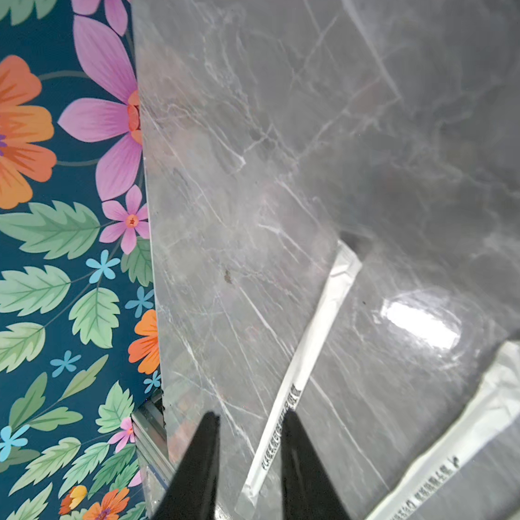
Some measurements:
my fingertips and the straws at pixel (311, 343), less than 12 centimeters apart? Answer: yes
